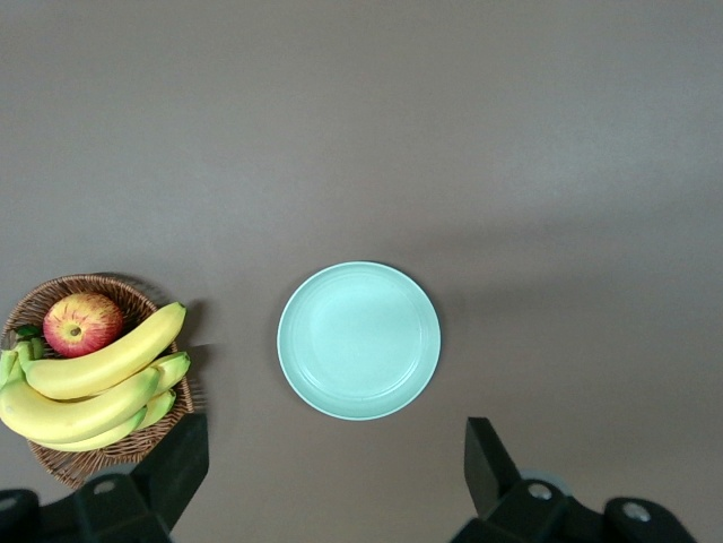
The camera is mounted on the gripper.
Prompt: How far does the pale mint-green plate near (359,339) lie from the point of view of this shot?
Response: approximately 553 millimeters

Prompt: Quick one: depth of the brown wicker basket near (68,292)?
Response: approximately 514 millimeters

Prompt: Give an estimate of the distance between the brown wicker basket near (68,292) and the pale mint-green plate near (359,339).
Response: approximately 353 millimeters

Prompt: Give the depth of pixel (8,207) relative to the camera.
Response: approximately 521 millimeters

